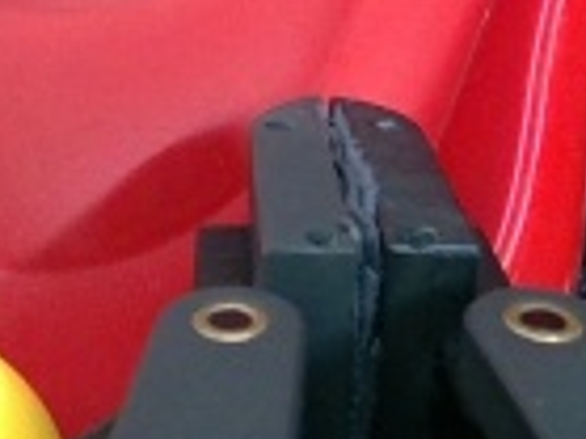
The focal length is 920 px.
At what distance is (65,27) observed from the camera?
0.13 metres

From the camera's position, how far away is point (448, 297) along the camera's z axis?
0.08 meters

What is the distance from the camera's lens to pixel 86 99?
0.12 metres

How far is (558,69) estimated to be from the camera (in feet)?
0.33

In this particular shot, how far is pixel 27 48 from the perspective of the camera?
12.8cm

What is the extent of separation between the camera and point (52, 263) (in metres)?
0.12

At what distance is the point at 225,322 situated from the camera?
0.08 metres

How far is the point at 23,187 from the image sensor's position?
0.393 ft
